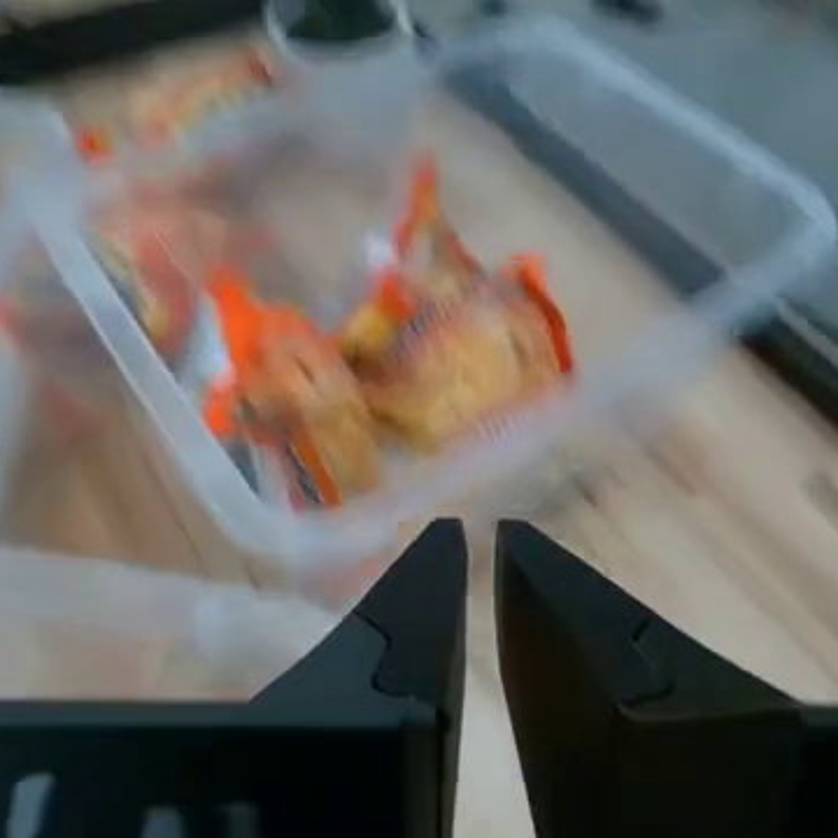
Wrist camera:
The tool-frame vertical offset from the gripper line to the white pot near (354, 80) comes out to 8.2 centimeters up.
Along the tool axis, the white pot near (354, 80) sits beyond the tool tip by 27.7 centimeters.
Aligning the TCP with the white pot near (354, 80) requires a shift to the left.
